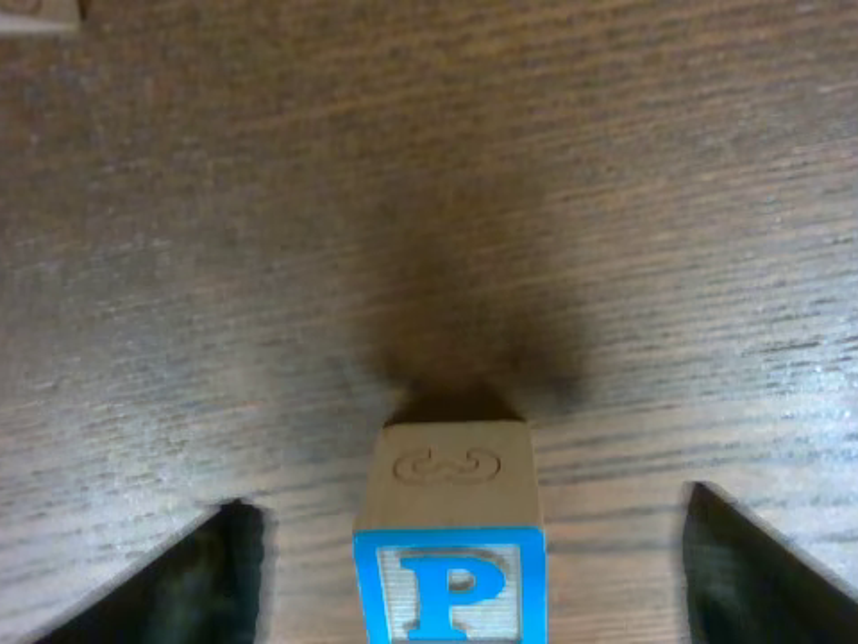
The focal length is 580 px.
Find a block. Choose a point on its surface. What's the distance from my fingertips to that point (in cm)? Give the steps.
Where the fingertips would meet: at (446, 528), depth ~ 9.5 cm
Block: at (449, 546), depth ~ 8.9 cm
Ahead = object depth - fingertip depth = 8.9 - 9.5 = -0.6 cm
Right of the fingertips ~ 0.1 cm
Down from the fingertips ~ 0.1 cm
Total distance = sqrt(ahead**2 + right**2 + down**2) = sqrt((-0.6)**2 + 0.1**2 + 0.1**2) = 0.6 cm
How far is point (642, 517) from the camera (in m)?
0.124
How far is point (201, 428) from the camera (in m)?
0.121
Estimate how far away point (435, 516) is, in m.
0.091
